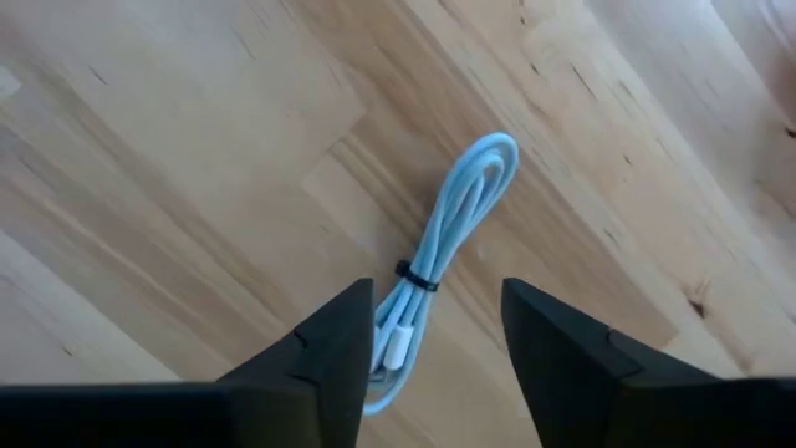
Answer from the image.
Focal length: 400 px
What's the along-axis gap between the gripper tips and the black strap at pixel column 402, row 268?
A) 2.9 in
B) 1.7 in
B
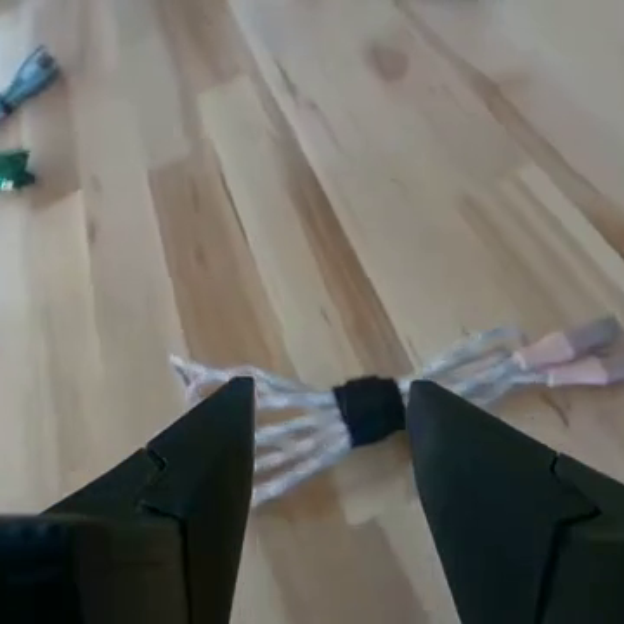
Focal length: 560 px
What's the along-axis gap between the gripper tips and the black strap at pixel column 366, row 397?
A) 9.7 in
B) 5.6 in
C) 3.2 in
C
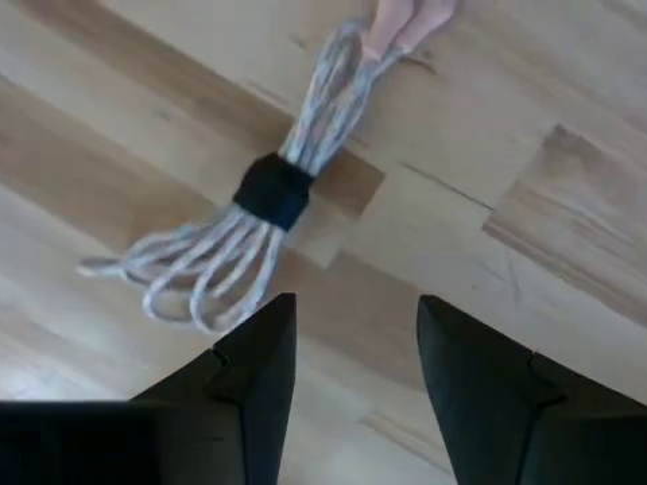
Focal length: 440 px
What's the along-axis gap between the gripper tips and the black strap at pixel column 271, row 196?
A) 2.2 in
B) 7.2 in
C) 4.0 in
A
